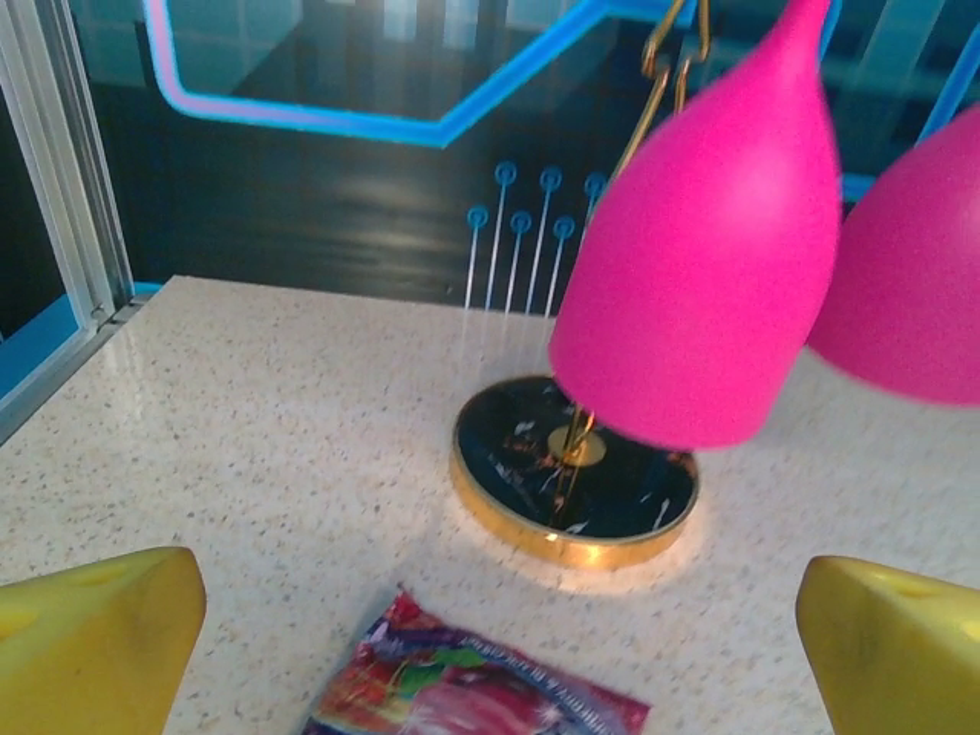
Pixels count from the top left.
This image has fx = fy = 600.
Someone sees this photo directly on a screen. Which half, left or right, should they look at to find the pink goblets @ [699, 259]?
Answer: right
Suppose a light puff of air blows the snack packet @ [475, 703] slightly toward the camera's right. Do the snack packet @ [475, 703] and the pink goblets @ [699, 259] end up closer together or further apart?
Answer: closer together
